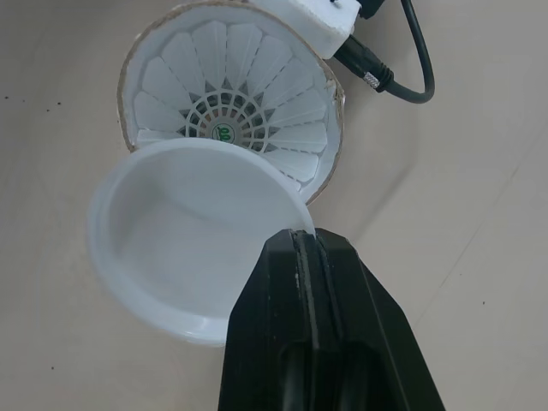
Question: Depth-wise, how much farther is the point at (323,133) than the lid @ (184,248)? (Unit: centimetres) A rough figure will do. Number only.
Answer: 3

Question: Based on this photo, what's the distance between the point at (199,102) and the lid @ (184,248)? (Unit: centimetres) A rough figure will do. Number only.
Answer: 8

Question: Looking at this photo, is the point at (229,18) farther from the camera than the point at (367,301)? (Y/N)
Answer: Y.

